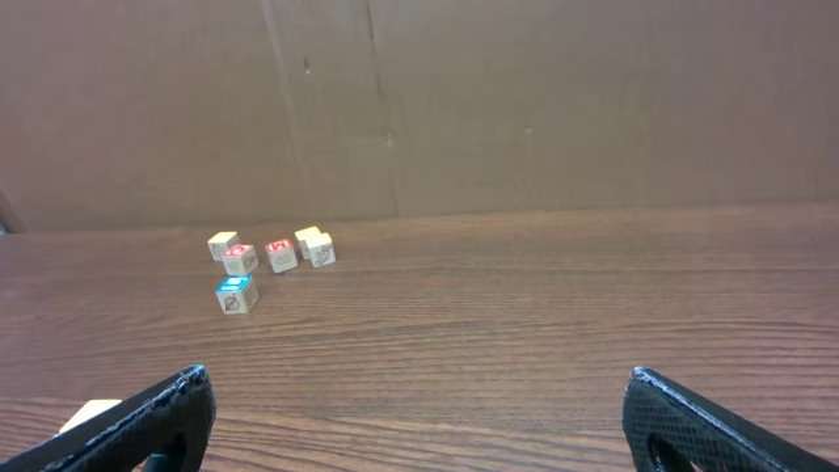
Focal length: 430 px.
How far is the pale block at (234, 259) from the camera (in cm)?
51.6
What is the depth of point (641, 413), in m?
0.088
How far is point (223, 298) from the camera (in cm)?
45.8
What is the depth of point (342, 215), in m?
0.676
